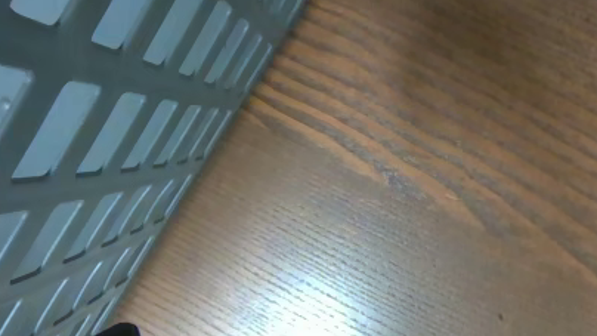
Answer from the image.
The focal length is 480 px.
> What's farther from the viewpoint: the point at 45,56 or the point at 316,202? Answer in a sentence.
Of the pair the point at 45,56 and the point at 316,202, the one farther out is the point at 316,202.
> Please give distance of the point at 135,317 from the point at 410,305. Answer in a sentence.
Measured in 3D, the distance from the point at 135,317 to the point at 410,305 is 16.6 centimetres.
> Give me the depth of the point at 164,77. Answer in a sentence.
The camera is separated from the point at 164,77 by 17.6 centimetres.
> What is the true 3D distance from the point at 164,77 to the point at 170,324? Answer in a sentence.
The straight-line distance between the point at 164,77 and the point at 170,324 is 17.8 centimetres.
> Roughly how far is the point at 316,202 from the point at 45,56 in the actual scene? Answer in a sentence.
The Euclidean distance from the point at 316,202 to the point at 45,56 measures 18.1 centimetres.
> I'd like the distance from the camera to the point at 135,317. Answer in a sentence.
From the viewpoint of this photo, the point at 135,317 is 30.4 centimetres away.
